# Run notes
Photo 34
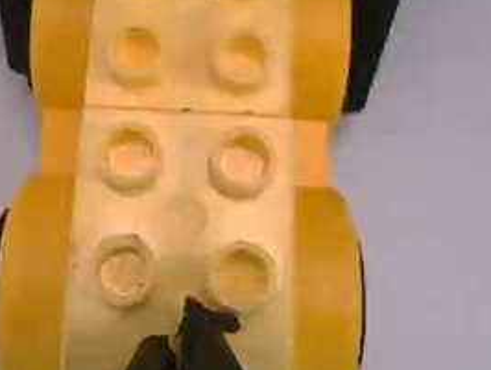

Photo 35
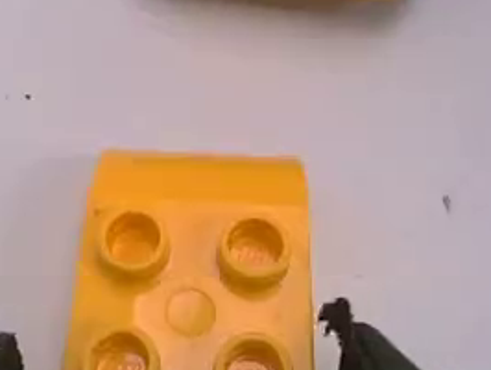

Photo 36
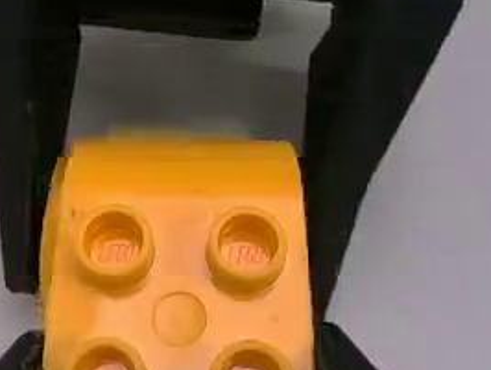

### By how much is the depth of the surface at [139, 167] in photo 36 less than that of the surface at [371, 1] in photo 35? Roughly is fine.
2 inches

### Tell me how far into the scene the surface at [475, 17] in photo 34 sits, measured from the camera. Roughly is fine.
6 inches

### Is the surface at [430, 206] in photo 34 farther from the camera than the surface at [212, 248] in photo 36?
yep

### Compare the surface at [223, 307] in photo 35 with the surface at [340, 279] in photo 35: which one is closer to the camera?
the surface at [223, 307] in photo 35

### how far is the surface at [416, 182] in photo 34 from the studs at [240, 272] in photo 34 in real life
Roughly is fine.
2 inches

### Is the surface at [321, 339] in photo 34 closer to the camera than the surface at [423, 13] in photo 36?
yep

